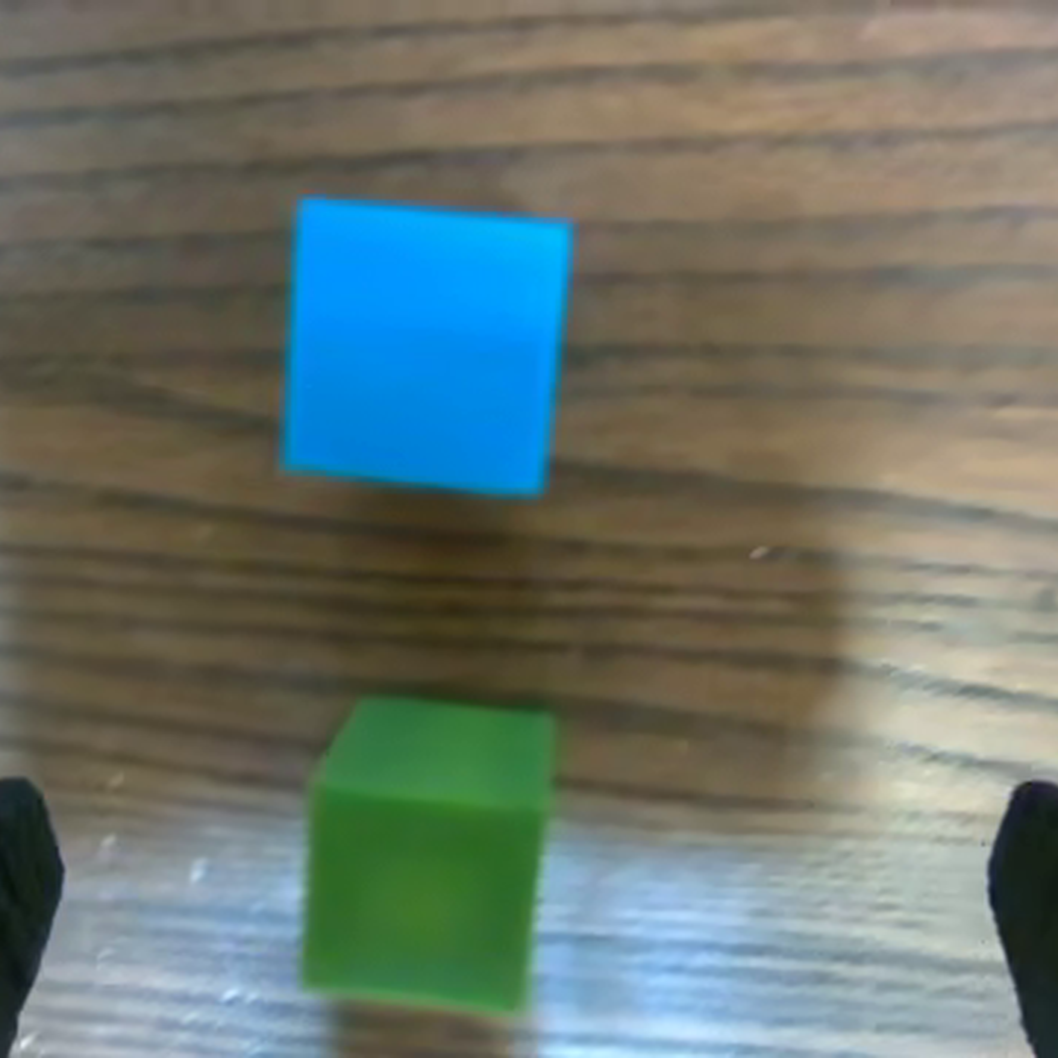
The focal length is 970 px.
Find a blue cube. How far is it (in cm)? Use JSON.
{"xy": [427, 283], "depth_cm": 9.3}
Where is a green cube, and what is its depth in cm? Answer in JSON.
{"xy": [433, 783], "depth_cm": 10.6}
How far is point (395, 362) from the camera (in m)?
0.094
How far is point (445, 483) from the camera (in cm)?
9.5
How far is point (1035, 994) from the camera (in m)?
0.089
